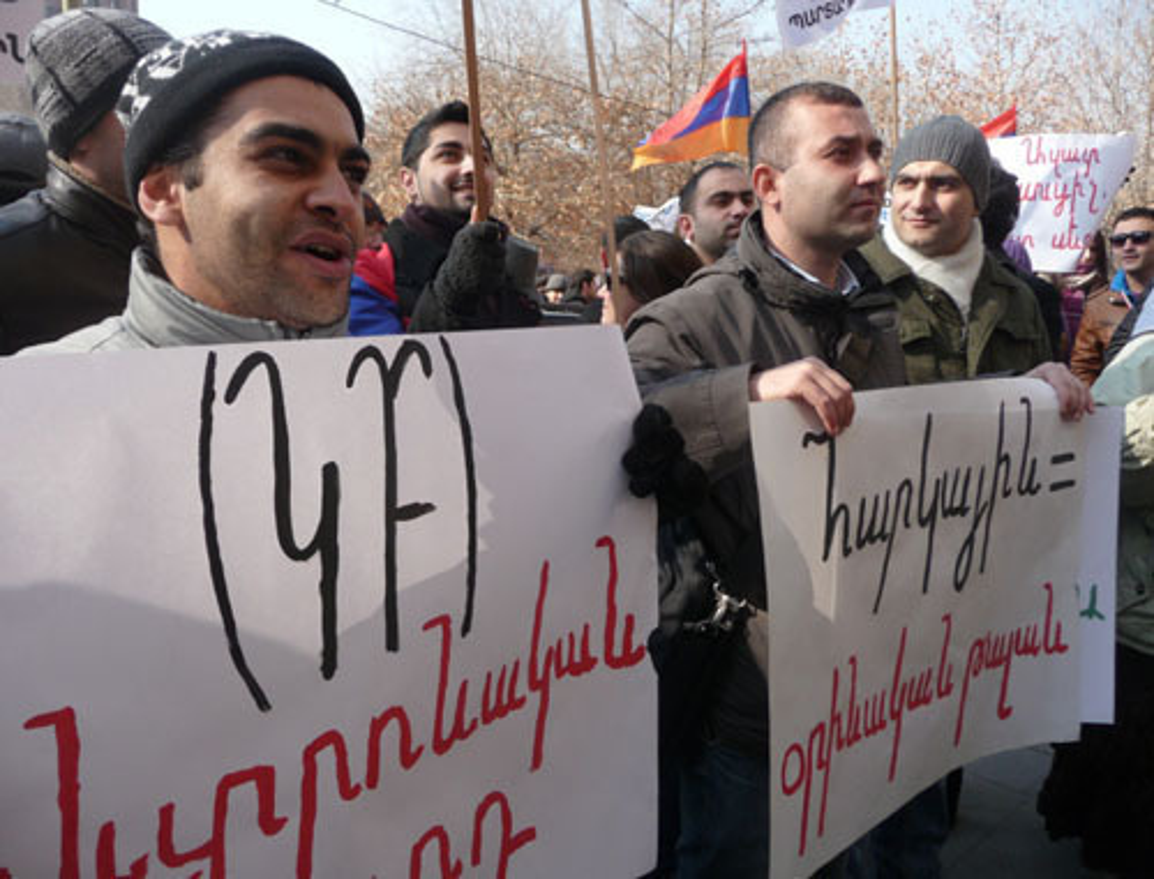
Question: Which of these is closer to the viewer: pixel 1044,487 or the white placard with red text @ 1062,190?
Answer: That would be pixel 1044,487.

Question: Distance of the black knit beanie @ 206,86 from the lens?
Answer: About 1.25 metres from the camera.

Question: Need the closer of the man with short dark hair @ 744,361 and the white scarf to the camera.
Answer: The man with short dark hair, I think.

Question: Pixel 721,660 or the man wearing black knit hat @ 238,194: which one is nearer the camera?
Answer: I'd say the man wearing black knit hat @ 238,194.

